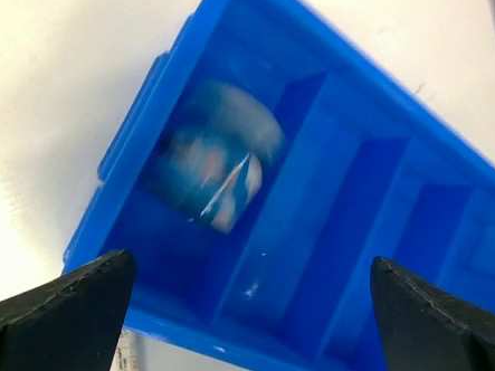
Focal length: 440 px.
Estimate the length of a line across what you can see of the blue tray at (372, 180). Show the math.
Real size ≈ 20.6 cm
Opposite edges: (197, 351), (412, 98)
Size in the image = √((412 - 197)² + (351 - 98)²) = 332 px
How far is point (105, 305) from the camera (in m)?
0.13
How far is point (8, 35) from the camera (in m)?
0.25
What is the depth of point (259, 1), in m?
0.24
